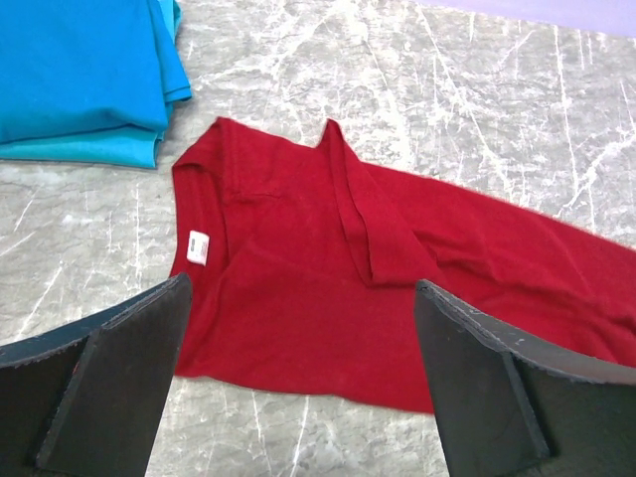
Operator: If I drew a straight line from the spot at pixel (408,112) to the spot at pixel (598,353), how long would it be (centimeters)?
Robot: 33.3
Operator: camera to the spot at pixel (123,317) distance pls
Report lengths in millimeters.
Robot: 100
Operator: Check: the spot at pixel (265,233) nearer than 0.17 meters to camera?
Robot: no
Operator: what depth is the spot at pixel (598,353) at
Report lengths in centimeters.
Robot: 39.6
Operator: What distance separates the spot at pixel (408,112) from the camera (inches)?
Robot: 18.5
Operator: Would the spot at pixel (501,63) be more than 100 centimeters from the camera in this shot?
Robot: no
